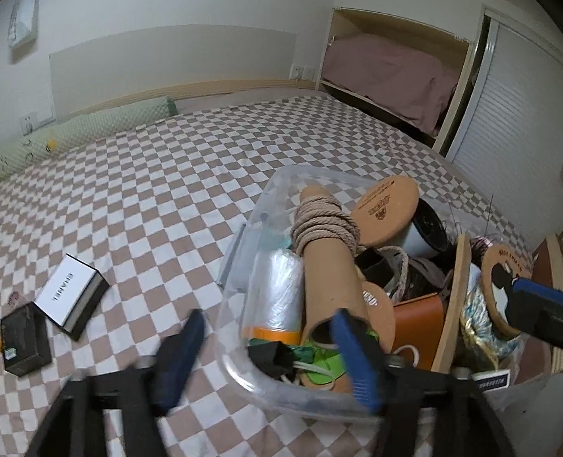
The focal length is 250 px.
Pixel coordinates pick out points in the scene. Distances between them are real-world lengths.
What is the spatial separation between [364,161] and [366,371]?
0.78 m

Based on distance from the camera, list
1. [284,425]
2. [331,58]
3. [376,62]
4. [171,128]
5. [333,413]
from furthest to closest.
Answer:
1. [331,58]
2. [376,62]
3. [171,128]
4. [284,425]
5. [333,413]

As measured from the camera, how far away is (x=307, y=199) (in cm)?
25.8

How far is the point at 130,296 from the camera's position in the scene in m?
0.32

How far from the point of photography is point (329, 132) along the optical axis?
2.899 feet

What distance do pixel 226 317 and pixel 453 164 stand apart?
1187 mm

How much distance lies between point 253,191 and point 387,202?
0.36m

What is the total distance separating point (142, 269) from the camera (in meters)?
0.36

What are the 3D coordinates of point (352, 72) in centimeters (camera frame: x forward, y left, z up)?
(110.5, -39.8, 86.6)

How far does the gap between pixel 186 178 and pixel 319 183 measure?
388mm

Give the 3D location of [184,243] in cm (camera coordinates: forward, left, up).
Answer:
(42.0, 17.6, -2.6)

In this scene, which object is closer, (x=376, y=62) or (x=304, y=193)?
(x=304, y=193)

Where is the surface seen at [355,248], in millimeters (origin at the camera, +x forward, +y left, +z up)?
(205, -64, -16)

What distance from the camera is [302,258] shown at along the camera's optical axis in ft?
0.69

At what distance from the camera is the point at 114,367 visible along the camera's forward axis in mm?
238

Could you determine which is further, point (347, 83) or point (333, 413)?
point (347, 83)

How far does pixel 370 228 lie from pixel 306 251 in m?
0.08

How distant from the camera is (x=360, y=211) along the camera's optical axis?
27.3 centimetres

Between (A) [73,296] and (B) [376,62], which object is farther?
(B) [376,62]

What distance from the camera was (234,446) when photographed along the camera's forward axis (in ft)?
0.66

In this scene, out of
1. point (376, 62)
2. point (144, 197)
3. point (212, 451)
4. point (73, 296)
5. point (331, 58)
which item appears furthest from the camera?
point (331, 58)

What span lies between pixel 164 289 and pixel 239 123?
0.69 m

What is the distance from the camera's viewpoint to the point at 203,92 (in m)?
0.98
